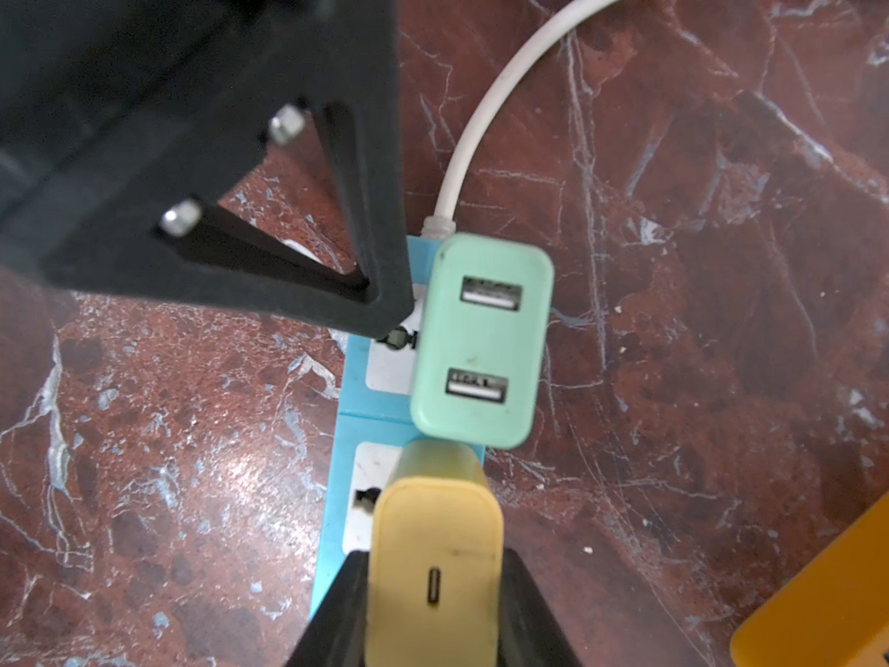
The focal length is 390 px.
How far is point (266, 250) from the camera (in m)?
0.090
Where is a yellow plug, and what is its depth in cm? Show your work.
Pixel: (435, 560)
Opposite edges: (369, 560), (501, 567)
Apparent size = √((501 - 369)² + (567 - 560)²) = 132 px
Real size ≈ 2.7 cm
Depth = focal length · real size / apparent size = 390 · 2.7 / 132 = 8.0 cm
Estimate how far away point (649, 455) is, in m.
0.157
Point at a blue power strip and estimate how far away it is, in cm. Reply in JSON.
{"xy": [374, 424], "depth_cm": 12.4}
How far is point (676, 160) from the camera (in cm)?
16.1
